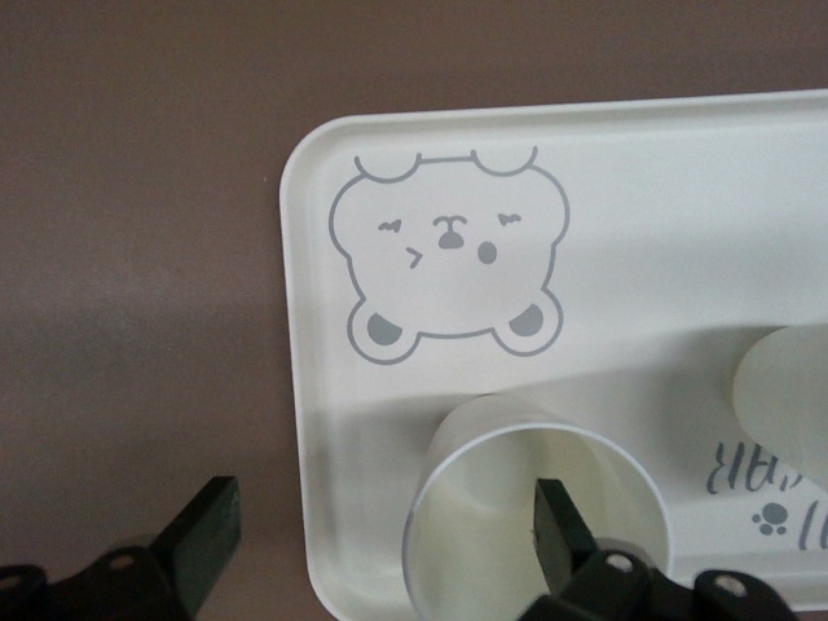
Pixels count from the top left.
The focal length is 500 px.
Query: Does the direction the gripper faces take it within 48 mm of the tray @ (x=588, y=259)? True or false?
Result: false
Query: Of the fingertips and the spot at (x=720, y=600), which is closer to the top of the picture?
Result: the fingertips
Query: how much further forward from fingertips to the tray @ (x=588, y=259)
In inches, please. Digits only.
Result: 2.4
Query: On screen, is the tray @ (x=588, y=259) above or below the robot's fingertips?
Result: above
